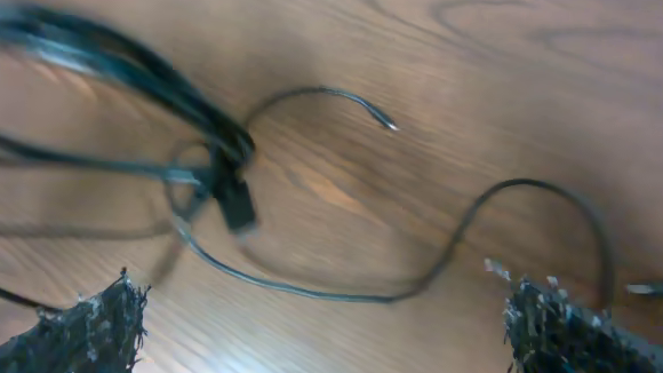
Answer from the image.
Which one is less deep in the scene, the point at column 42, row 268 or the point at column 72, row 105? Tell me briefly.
That would be the point at column 42, row 268.

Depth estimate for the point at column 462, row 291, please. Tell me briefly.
I'd estimate 0.284m.

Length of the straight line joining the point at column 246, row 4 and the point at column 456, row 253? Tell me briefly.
Just about 0.356m.

